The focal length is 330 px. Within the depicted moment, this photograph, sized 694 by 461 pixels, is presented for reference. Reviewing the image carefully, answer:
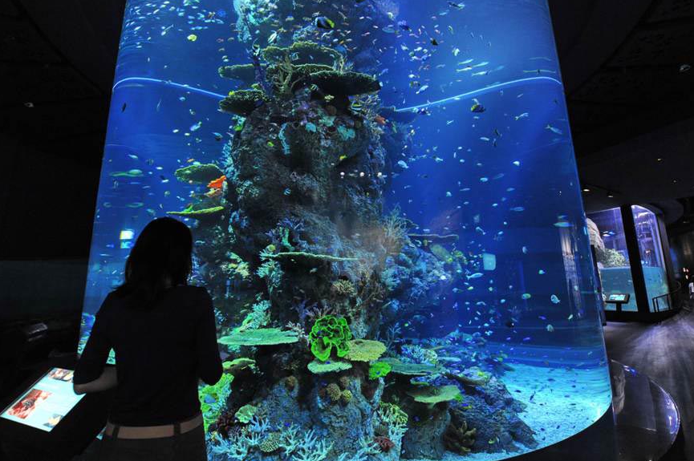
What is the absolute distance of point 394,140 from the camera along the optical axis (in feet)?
21.2

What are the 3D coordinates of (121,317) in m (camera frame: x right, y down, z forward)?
(-0.85, 0.33, 1.27)

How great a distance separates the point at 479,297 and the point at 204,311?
227 inches

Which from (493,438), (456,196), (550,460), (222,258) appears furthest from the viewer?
(456,196)

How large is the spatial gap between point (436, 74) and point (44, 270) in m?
10.1

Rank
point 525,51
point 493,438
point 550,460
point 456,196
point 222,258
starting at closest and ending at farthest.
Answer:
1. point 550,460
2. point 493,438
3. point 525,51
4. point 222,258
5. point 456,196

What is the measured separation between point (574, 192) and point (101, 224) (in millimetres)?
5567

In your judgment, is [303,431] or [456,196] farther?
[456,196]

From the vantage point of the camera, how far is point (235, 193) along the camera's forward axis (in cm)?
447

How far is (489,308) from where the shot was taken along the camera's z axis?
621 cm

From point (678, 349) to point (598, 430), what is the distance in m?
7.29

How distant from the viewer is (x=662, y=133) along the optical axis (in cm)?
756

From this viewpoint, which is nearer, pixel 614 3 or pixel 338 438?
pixel 338 438

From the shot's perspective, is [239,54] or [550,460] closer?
[550,460]

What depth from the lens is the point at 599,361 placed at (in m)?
3.32

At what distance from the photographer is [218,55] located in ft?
19.1

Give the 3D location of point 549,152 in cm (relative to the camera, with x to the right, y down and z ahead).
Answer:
(247, -94, 401)

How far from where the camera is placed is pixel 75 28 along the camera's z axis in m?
5.18

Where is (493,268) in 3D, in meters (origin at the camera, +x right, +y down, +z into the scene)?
(2.25, 0.59, 5.08)

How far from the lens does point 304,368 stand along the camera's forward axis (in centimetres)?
319

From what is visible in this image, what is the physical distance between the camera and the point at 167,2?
4.47 meters

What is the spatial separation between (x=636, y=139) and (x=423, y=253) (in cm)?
673

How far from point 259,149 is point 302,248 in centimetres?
136
